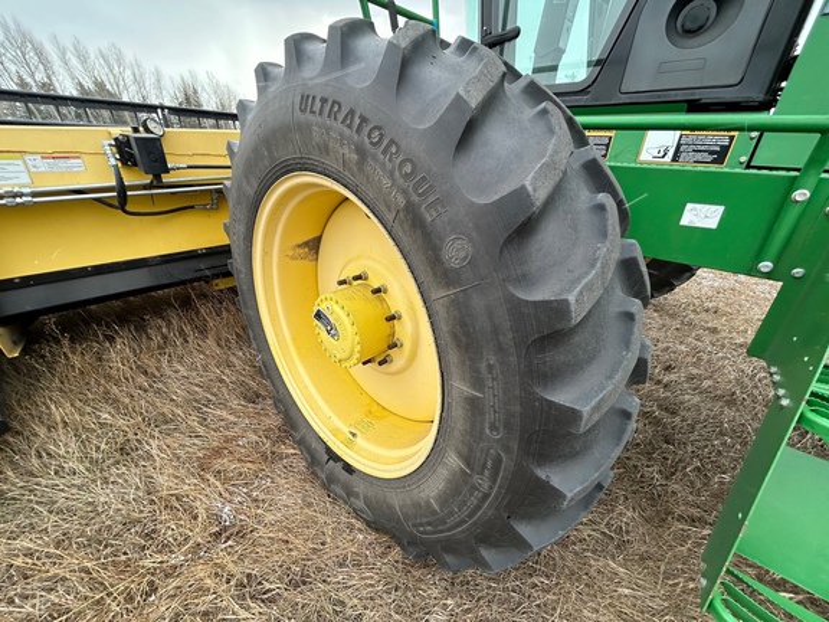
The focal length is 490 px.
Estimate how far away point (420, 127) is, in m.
0.96
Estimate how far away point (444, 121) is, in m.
0.93
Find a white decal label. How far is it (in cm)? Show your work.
Pixel: (55, 163)
Edge pixels: (26, 163), (85, 167)
Size in pixels = √((85 - 26)² + (167 - 163)²) = 59 px
True size ≈ 20.4 cm
Distance from the camera = focal length × true size / size in pixels = 490 × 20.4 / 59 = 169.4 cm
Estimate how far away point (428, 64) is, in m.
1.01
